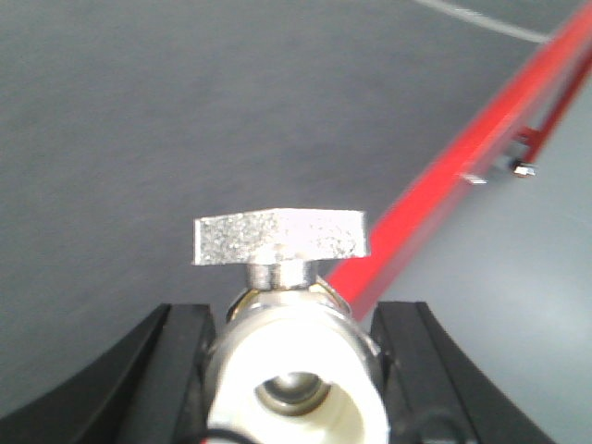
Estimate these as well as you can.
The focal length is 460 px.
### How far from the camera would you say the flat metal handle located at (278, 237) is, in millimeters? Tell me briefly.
The flat metal handle located at (278, 237) is at a depth of 107 mm.

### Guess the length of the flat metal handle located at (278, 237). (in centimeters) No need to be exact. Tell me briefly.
The length of the flat metal handle located at (278, 237) is about 4 cm.

